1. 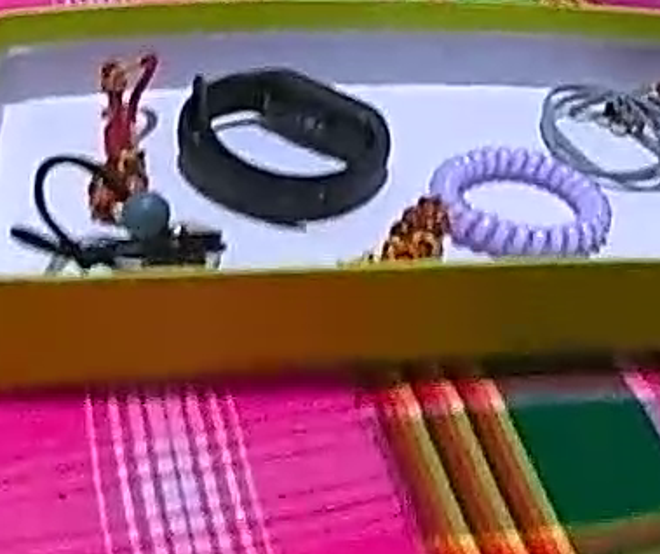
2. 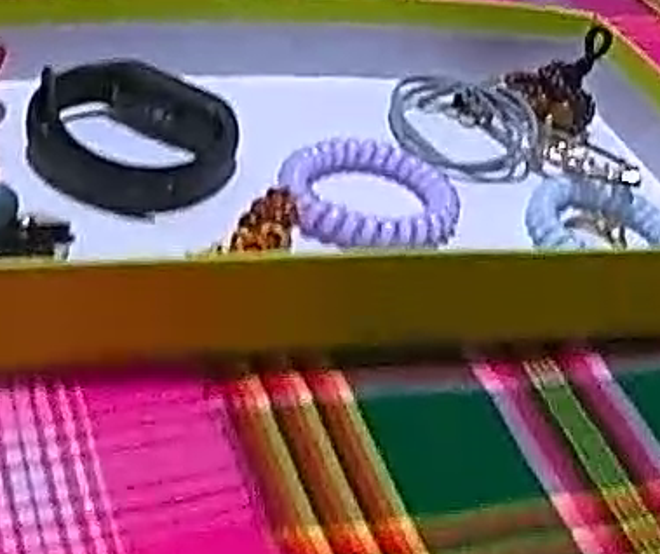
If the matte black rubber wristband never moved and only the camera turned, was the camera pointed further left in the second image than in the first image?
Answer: no
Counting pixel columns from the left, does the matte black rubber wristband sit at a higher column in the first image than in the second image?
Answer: yes
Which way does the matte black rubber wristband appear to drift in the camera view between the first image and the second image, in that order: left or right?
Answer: left
